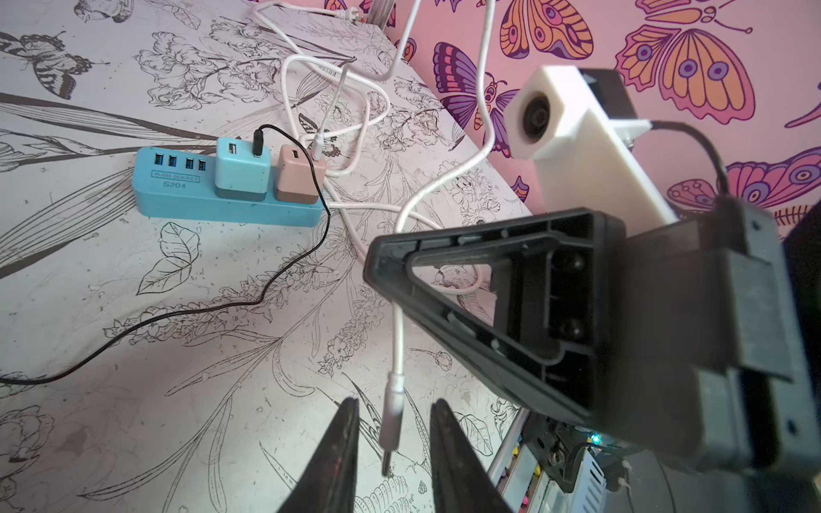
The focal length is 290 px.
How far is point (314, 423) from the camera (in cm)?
23.6
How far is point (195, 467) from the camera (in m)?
0.19
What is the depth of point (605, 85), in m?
0.13
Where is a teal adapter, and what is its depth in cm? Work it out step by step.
Position in the image: (243, 169)
Opposite edges: (240, 199), (245, 141)
Size in the image = √((245 − 240)² + (199 − 141)²) = 58 px
Actual size ≈ 4.9 cm
Distance from the camera = focal length × actual size ÷ size in the image = 290 × 4.9 ÷ 58 = 24.5 cm
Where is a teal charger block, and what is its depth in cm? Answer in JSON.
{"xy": [172, 182], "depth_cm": 24.5}
